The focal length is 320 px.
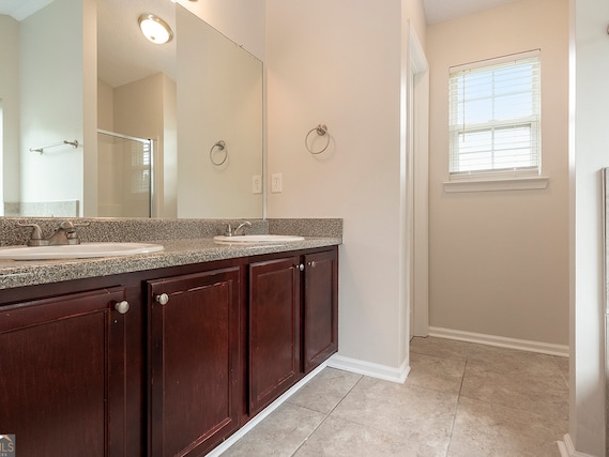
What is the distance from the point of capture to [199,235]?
1778mm

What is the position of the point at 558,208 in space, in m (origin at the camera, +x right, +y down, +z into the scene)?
(1.81, -0.15, 2.35)

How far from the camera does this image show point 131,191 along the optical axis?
145cm

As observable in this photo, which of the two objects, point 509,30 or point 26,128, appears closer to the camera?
point 26,128

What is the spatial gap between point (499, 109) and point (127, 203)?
2.72 meters

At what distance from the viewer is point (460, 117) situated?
2665 mm

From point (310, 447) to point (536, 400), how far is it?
1282 millimetres

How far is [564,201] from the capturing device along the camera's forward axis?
92.1 inches

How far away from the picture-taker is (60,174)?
119 cm

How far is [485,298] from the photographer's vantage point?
2.59 metres

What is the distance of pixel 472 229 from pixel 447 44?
1.55 metres

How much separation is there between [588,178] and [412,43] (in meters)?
1.46

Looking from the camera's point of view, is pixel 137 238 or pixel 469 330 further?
pixel 469 330

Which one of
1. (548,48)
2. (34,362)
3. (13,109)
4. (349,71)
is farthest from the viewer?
(548,48)

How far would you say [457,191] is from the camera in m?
2.64

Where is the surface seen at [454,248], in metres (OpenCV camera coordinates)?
(1.23, 0.17, 2.68)

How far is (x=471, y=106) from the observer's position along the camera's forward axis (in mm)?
2635

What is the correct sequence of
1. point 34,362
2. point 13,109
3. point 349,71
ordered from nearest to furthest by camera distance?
point 34,362
point 13,109
point 349,71

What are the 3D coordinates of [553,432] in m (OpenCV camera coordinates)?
(1.12, 0.92, 1.47)

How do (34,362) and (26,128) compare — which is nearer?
(34,362)

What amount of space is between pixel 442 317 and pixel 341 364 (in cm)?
114

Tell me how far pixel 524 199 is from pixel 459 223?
0.46 metres

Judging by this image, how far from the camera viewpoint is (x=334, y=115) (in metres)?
2.06
